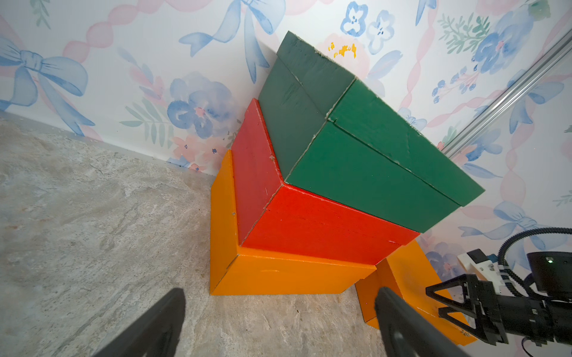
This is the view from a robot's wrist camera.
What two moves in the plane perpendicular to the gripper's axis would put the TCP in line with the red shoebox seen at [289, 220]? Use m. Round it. right 0.01; down 0.07
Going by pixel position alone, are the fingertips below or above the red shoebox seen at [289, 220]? below
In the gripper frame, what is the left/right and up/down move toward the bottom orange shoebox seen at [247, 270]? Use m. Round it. left 0.05; down 0.16
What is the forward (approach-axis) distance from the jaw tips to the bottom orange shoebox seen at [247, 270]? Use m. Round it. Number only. 0.15
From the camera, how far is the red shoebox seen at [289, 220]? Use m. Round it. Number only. 0.27
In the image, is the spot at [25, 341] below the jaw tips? yes
